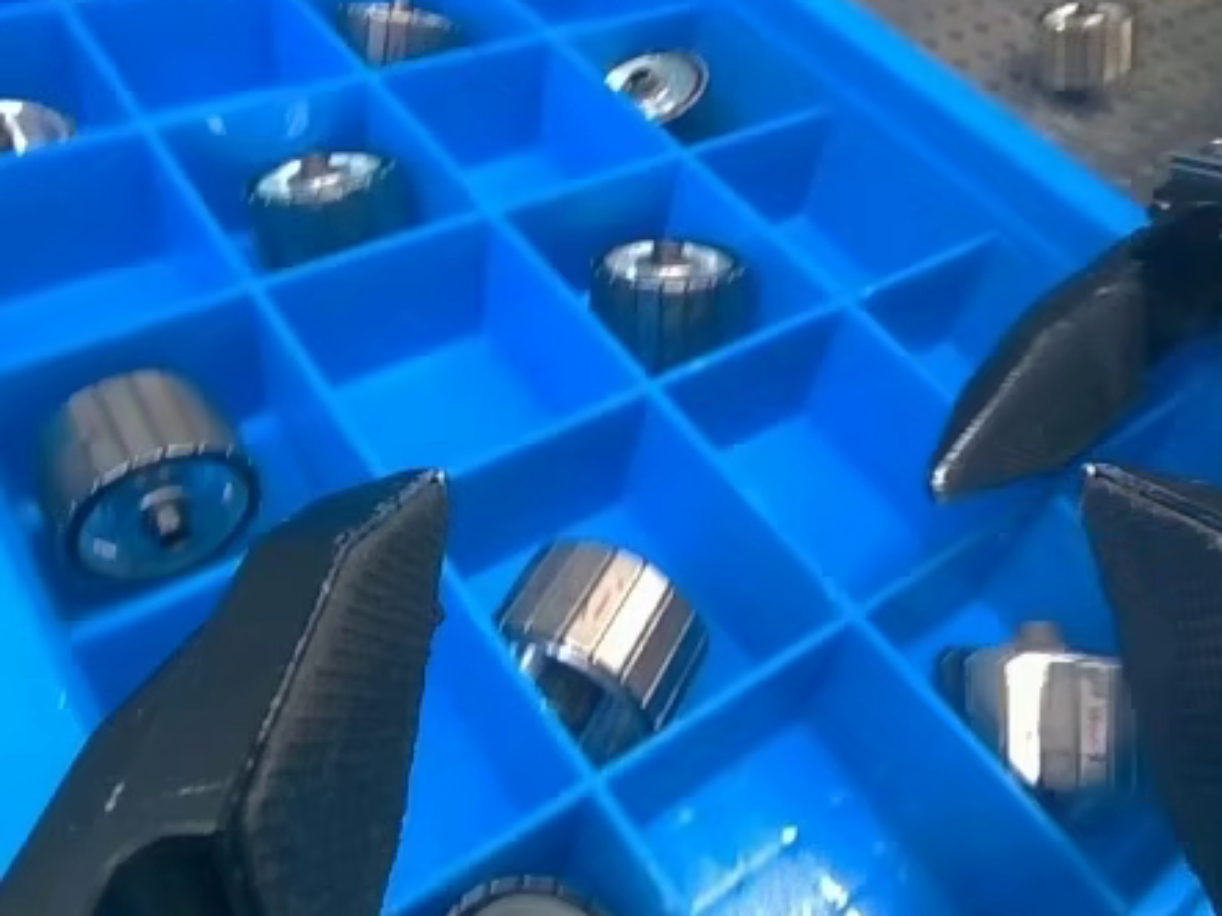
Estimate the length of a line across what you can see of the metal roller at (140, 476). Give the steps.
Actual size ≈ 3.1 cm
Edge pixels: (46, 508), (237, 444)
Apparent size = sqrt((237 - 46)^2 + (508 - 444)^2) = 201 px
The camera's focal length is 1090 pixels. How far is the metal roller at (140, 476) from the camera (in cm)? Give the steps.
Depth = focal length * actual size / apparent size = 1090 * 3.1 / 201 = 16.8 cm
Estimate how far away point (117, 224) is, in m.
0.234
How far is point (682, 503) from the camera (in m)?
0.204
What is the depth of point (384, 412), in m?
0.229
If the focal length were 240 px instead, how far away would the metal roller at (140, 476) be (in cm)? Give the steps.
Depth = focal length * actual size / apparent size = 240 * 3.1 / 201 = 3.7 cm
